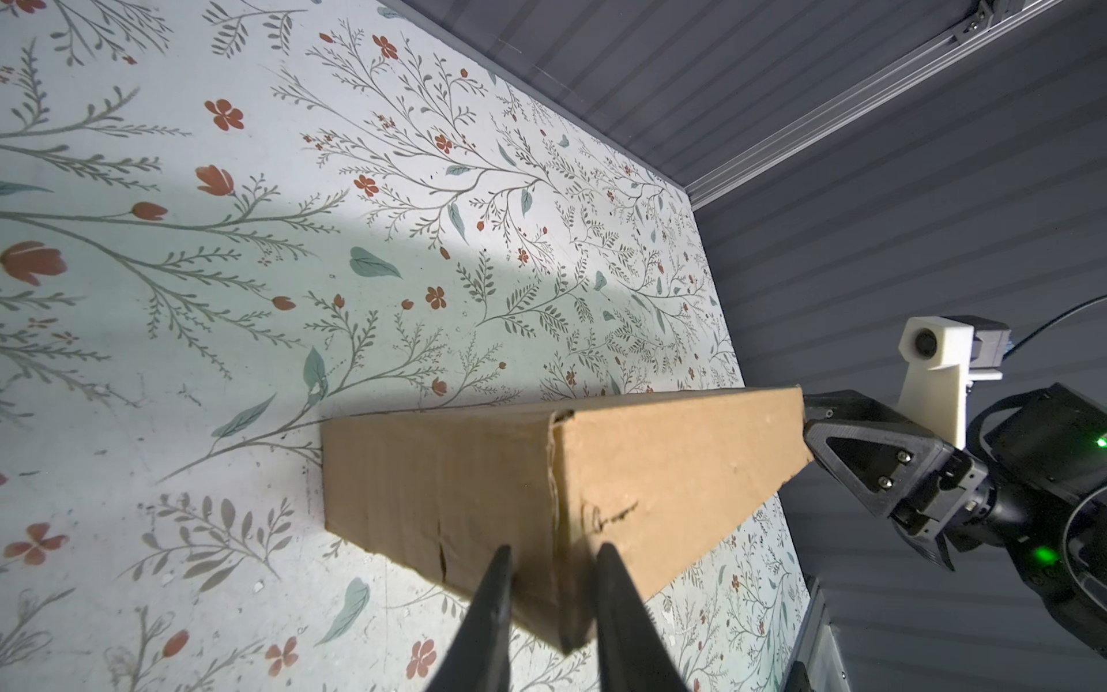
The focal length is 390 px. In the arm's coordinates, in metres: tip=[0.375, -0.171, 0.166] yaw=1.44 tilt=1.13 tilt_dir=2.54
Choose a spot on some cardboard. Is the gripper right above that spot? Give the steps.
Cardboard: at (647, 472)
Going straight down, the gripper lands at: (550, 571)
Offset right in the picture ≈ 0.027 m
Offset up in the picture ≈ 0.023 m
Picture right, in the arm's axes = (cos(yaw), sin(yaw)) = (cos(1.44), sin(1.44)) = (0.130, 0.991)
Picture up, in the arm's axes = (-sin(yaw), cos(yaw)) = (-0.991, 0.130)
Move = offset right · picture right + offset up · picture up = 0.027 · (0.130, 0.991) + 0.023 · (-0.991, 0.130) = (-0.019, 0.030) m
Target = tip + move = (0.375, -0.171) + (-0.019, 0.030) = (0.356, -0.141) m
Length of the move = √((-0.019)² + 0.030²) = 0.036 m
Lined up (within 0.02 m)? 0.036 ≥ 0.02, so no
